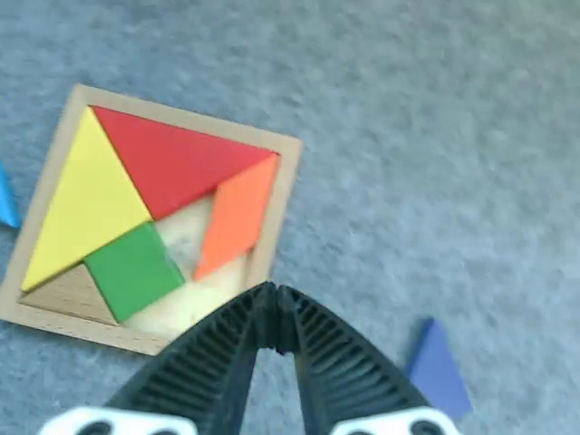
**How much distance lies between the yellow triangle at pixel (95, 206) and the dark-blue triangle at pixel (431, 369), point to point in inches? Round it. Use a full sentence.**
Taking depth into account, the yellow triangle at pixel (95, 206) and the dark-blue triangle at pixel (431, 369) are 7 in apart.

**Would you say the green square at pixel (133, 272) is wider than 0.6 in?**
Yep

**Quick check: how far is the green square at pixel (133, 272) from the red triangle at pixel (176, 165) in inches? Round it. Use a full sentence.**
Measured in 3D, the distance from the green square at pixel (133, 272) to the red triangle at pixel (176, 165) is 2 in.

